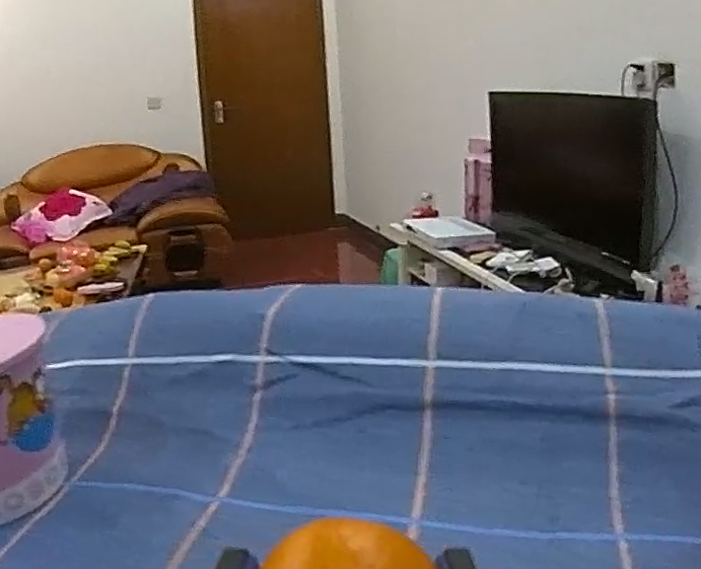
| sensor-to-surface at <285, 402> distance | 0.32 m |
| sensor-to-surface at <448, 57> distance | 2.73 m |
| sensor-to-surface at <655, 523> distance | 0.24 m |
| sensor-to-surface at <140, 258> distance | 2.26 m |
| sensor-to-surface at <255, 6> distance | 4.10 m |
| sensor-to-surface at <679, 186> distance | 1.49 m |
